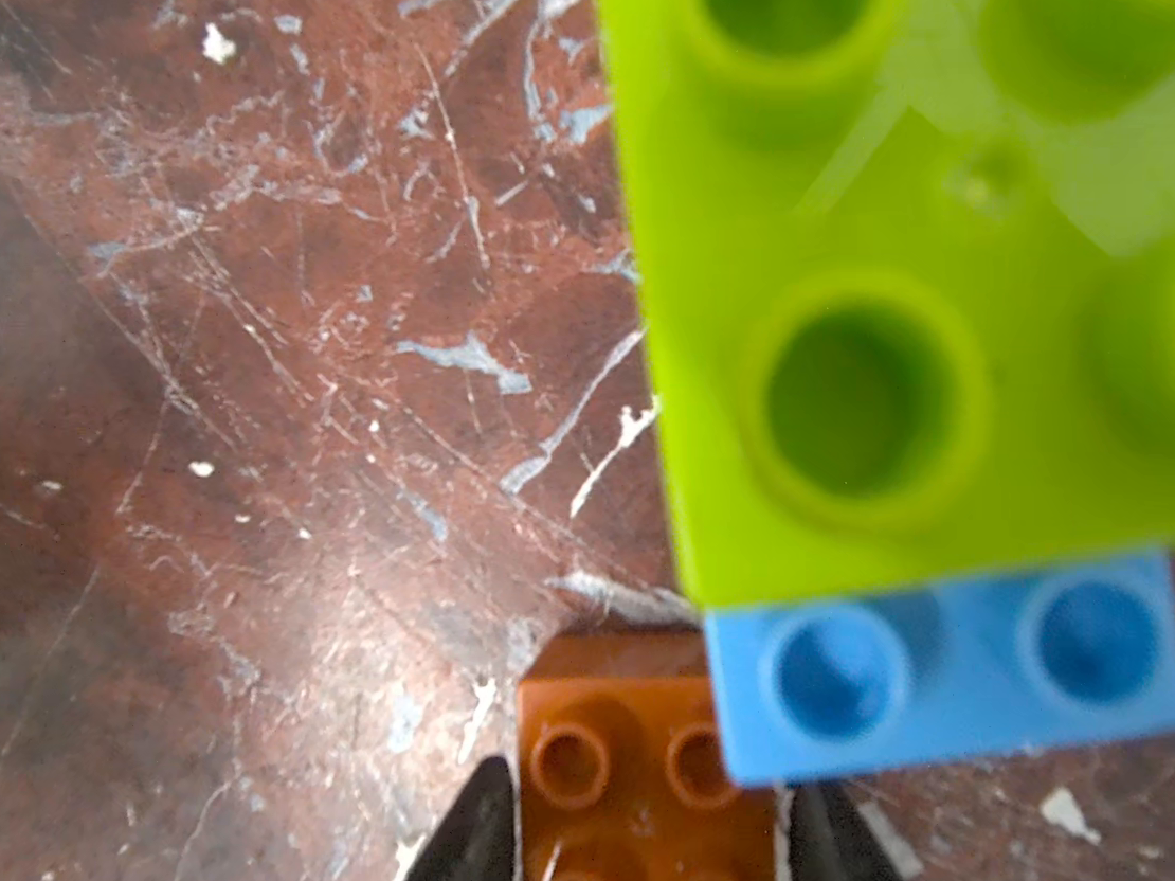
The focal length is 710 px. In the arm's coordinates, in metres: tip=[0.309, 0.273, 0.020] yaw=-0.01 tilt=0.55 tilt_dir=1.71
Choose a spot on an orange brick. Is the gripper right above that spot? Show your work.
Orange brick: at (647, 841)
Going straight down, the gripper lands at: (652, 788)
Offset right in the picture ≈ 0.000 m
Offset up in the picture ≈ -0.002 m
Picture right, in the arm's axes = (cos(yaw), sin(yaw)) = (cos(-0.01), sin(-0.01)) = (1.000, -0.010)
Picture up, in the arm's axes = (-sin(yaw), cos(yaw)) = (0.010, 1.000)
Move = offset right × picture right + offset up × picture up = 0.000 × (1.000, -0.010) + (-0.002) × (0.010, 1.000) = (0.000, -0.002) m
Target = tip + move = (0.309, 0.273) + (0.000, -0.002) = (0.309, 0.271) m
Length of the move = √(0.000² + (-0.002)²) = 0.002 m
Lined up (within 0.02 m)? 0.002 < 0.02, so yes
